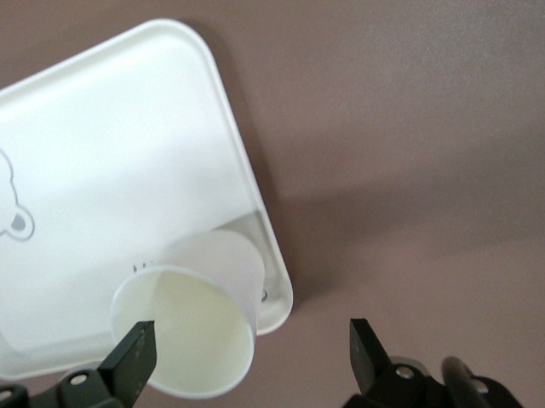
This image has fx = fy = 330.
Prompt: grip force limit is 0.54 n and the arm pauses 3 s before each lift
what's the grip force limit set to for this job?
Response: 0.54 n

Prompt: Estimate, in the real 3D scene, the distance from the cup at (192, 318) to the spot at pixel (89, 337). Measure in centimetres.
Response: 14.9 cm

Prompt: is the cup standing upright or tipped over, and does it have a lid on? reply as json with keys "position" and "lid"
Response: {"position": "tipped over", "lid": false}

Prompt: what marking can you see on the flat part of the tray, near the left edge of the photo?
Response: there's part of a simple grey line drawing that looks like a cartoon animal's face.

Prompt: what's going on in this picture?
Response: a white cup lies on its side at the corner of a white tray on a plain brownish surface, with two black gripper fingers at the bottom of the view.

